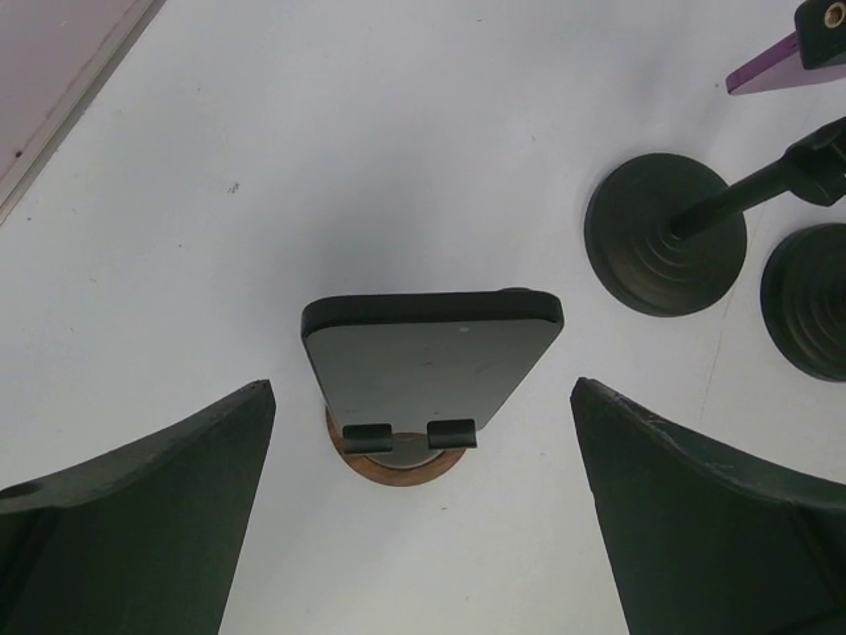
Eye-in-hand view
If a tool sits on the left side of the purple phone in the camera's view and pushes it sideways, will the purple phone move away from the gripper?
Yes
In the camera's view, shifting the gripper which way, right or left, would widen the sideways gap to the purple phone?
Left
